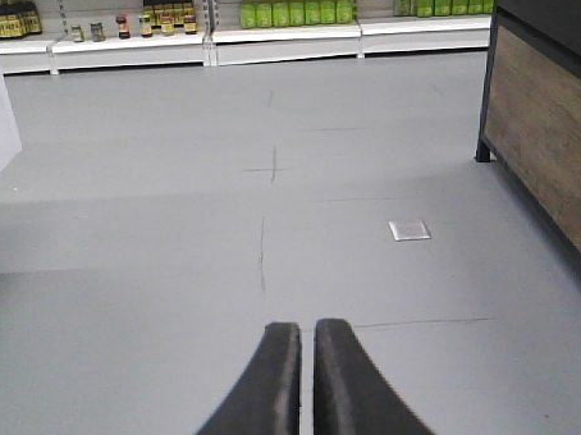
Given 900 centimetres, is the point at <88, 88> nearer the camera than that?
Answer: Yes
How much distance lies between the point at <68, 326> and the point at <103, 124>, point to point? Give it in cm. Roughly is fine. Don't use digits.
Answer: One hundred sixty centimetres
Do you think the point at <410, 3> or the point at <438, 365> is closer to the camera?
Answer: The point at <438, 365>
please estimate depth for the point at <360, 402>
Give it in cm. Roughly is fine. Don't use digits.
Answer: Nine centimetres
